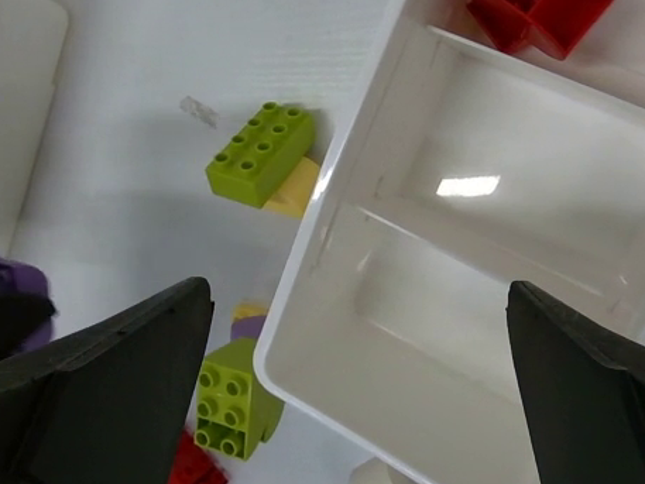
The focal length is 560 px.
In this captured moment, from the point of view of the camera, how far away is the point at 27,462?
8.0cm

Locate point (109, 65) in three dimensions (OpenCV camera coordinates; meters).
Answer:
(-0.147, -0.123, 0.394)

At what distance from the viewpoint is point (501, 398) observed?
30.4cm

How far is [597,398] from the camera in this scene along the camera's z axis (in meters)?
0.084

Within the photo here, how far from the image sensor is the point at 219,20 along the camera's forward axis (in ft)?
1.153

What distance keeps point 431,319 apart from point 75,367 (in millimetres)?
249

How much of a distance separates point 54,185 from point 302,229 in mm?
273

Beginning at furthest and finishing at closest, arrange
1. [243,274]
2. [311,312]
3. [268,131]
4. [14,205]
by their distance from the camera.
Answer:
[14,205]
[243,274]
[268,131]
[311,312]

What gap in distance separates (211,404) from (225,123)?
174 mm

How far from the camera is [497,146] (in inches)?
11.21

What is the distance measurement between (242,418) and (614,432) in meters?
0.224

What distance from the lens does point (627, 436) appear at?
2.89 inches

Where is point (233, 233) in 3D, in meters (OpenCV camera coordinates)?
(-0.057, -0.006, 0.371)

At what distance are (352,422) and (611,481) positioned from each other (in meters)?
0.180

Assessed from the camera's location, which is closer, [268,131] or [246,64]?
[268,131]

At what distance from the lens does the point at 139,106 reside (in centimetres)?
38.8

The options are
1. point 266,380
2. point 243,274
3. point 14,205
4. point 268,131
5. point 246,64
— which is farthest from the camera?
point 14,205

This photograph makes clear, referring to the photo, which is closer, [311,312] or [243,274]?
[311,312]

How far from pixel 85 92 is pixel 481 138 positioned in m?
0.285

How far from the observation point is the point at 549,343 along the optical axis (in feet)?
0.356

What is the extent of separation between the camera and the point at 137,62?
38.3cm

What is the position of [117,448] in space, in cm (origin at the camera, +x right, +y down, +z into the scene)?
(-3.7, 3.7, 10.5)

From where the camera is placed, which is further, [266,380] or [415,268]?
[415,268]
